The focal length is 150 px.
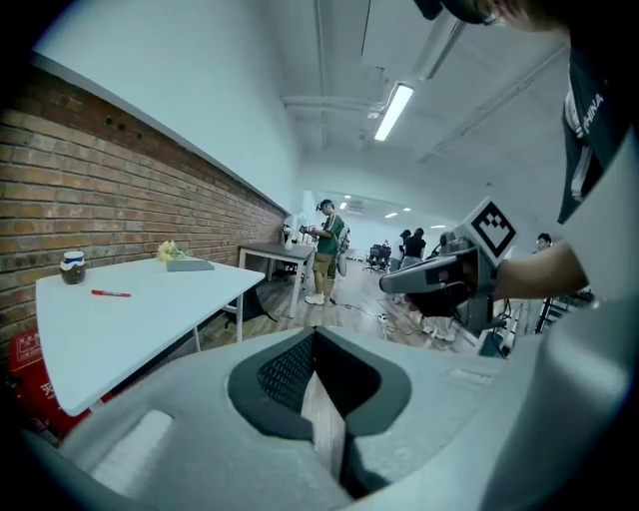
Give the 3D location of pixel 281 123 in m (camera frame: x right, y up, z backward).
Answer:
(-0.484, 1.819, -1.703)

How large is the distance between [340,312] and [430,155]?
3843mm

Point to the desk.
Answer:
(151, 299)

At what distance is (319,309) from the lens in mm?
2110

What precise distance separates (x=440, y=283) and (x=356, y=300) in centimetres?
272.2

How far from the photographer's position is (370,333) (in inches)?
65.19

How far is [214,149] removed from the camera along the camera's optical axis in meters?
0.81

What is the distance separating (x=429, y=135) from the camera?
2036 millimetres

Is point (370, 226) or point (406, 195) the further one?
point (370, 226)

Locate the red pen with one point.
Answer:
(110,293)

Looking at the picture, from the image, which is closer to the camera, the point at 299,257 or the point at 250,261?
the point at 299,257

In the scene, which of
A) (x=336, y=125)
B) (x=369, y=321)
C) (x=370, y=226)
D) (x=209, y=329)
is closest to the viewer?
(x=209, y=329)

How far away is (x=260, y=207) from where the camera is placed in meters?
2.06

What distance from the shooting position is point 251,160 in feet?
4.30

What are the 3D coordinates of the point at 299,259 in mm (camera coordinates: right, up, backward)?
(-186, -79, -1664)

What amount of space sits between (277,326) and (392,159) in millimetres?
4168

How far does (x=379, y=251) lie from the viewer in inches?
199.47

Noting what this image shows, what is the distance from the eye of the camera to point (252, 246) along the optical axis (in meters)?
1.84

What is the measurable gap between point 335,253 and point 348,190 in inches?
71.37
